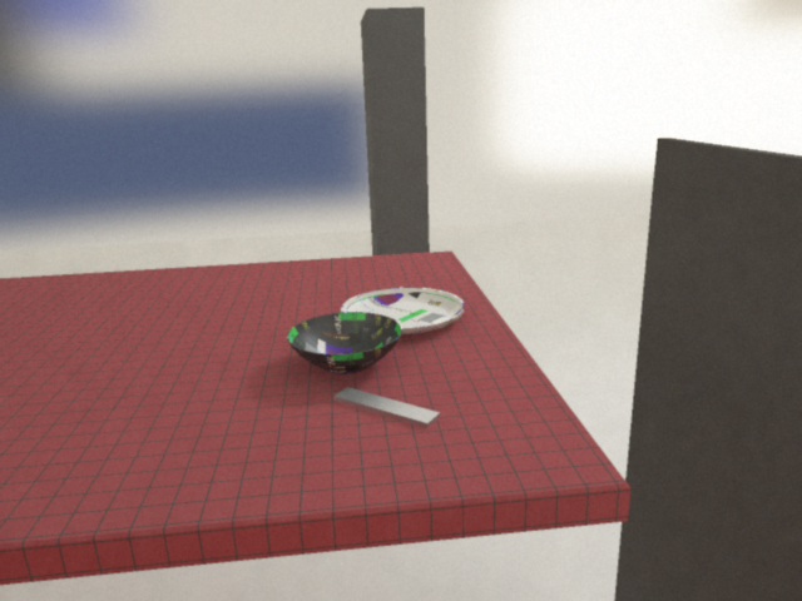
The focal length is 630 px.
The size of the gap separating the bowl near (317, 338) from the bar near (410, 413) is 2.0 cm.
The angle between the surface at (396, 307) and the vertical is 89°.
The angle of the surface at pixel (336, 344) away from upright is 52°.
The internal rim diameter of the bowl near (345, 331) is 10.6 cm.
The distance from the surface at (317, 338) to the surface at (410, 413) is 16.5 cm.
